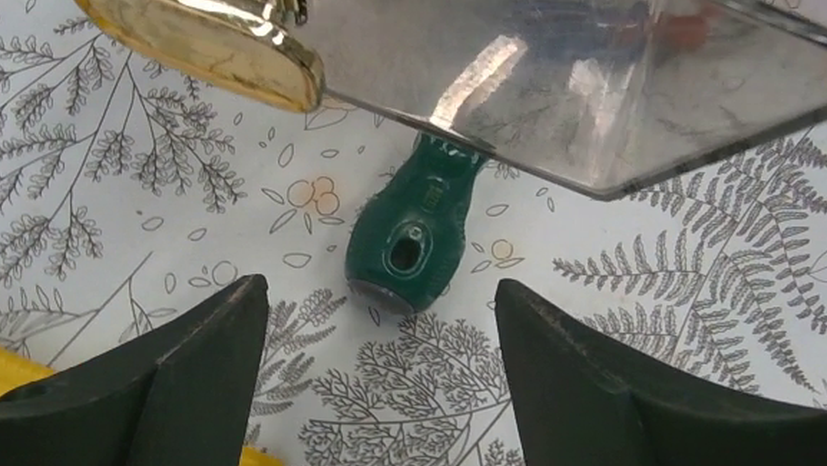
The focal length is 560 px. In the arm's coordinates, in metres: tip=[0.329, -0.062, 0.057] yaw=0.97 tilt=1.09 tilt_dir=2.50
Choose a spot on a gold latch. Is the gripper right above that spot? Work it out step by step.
Gold latch: pixel (211, 9)
Spot straight below the gripper: (378, 294)
Error right in the picture ≈ -0.028 m
Error up in the picture ≈ 0.028 m
Picture right, in the arm's axes = (cos(yaw), sin(yaw)) = (cos(0.97), sin(0.97)) = (0.565, 0.825)
Picture up, in the arm's axes = (-sin(yaw), cos(yaw)) = (-0.825, 0.565)
Move = error right × picture right + error up × picture up = -0.028 × (0.565, 0.825) + 0.028 × (-0.825, 0.565) = (-0.039, -0.007) m
Goal = tip + move = (0.329, -0.062) + (-0.039, -0.007) = (0.290, -0.069) m
Length of the move = √((-0.039)² + (-0.007)²) = 0.040 m
Lined up (within 0.02 m)? 0.040 ≥ 0.02, so no
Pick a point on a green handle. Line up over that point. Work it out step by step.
Green handle: pixel (412, 234)
Spot straight below the gripper: (378, 294)
Error right in the picture ≈ 0.010 m
Error up in the picture ≈ 0.016 m
Picture right, in the arm's axes = (cos(yaw), sin(yaw)) = (cos(0.97), sin(0.97)) = (0.565, 0.825)
Picture up, in the arm's axes = (-sin(yaw), cos(yaw)) = (-0.825, 0.565)
Move = error right × picture right + error up × picture up = 0.010 × (0.565, 0.825) + 0.016 × (-0.825, 0.565) = (-0.008, 0.017) m
Goal = tip + move = (0.329, -0.062) + (-0.008, 0.017) = (0.321, -0.045) m
Length of the move = √((-0.008)² + 0.017²) = 0.019 m
Already lined up (within 0.02 m)? 0.019 < 0.02, so yes
